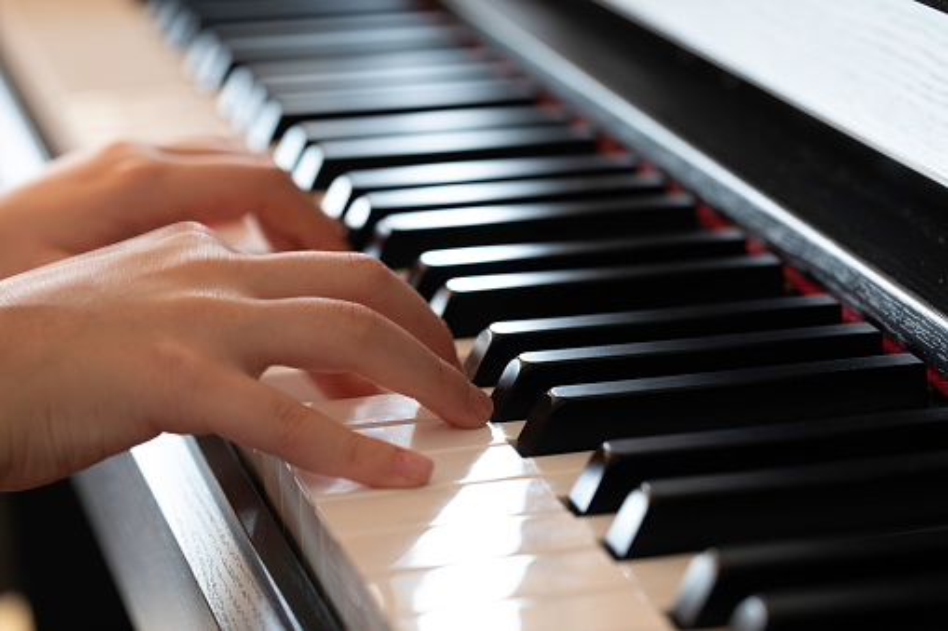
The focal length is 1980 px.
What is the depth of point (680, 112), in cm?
57.7
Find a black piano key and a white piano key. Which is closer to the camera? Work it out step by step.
Black piano key: at (719, 401), depth ≈ 42.1 cm
White piano key: at (498, 581), depth ≈ 36.8 cm
Depths: 36.8 < 42.1
Closer to the camera: white piano key
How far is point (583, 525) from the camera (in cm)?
38.6
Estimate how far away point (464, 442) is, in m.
0.421
